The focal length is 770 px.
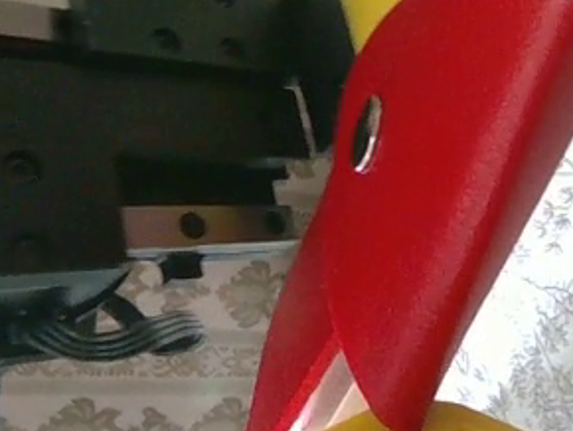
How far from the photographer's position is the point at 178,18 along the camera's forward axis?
166 mm

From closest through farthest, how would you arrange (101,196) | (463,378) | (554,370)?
1. (101,196)
2. (554,370)
3. (463,378)

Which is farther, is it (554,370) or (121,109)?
(554,370)

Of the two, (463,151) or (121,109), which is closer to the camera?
(463,151)

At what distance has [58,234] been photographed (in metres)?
0.137

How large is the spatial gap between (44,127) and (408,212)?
0.279 feet

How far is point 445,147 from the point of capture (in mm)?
74

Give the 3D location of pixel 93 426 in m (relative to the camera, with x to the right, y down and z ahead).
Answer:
(-0.170, 0.188, 0.746)

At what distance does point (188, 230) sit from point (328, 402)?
6.5 centimetres

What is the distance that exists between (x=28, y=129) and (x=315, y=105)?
6.4 centimetres

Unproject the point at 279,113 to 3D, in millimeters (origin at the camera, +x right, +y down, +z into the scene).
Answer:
(-1, -23, 178)

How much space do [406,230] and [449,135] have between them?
1.2cm

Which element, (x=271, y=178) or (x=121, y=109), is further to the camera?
(x=271, y=178)

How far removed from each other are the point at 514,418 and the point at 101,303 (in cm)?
29.0

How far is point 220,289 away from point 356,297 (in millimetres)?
652

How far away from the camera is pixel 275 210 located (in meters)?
0.175

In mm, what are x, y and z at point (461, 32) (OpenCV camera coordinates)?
(17, -18, 73)

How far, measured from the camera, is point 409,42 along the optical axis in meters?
0.086

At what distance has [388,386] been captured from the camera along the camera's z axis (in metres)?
0.082

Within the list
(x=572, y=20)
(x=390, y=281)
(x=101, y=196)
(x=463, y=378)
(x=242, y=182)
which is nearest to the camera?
(x=572, y=20)

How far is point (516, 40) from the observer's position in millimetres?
64

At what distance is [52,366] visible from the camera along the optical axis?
0.718m

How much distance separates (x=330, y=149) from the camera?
0.175m
